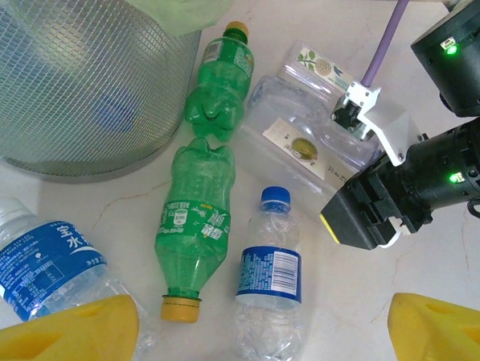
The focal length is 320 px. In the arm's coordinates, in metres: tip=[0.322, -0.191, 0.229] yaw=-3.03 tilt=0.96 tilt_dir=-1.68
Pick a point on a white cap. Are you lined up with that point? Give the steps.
White cap: pixel (11, 207)
Going straight down, the gripper lands at: (191, 339)
Error right in the image ≈ -0.147 m
Error up in the image ≈ 0.088 m
Image right, in the arm's axes = (cos(yaw), sin(yaw)) = (cos(-3.03), sin(-3.03)) = (-0.994, -0.111)
Image up, in the arm's axes = (-sin(yaw), cos(yaw)) = (0.111, -0.994)
Move = error right × image right + error up × image up = -0.147 × (-0.994, -0.111) + 0.088 × (0.111, -0.994) = (0.156, -0.071) m
New position = tip + move = (0.322, -0.191) + (0.156, -0.071) = (0.478, -0.262) m
Length of the move = √(0.156² + (-0.071)²) = 0.171 m
Lined up (within 0.02 m)? 0.171 ≥ 0.02, so no
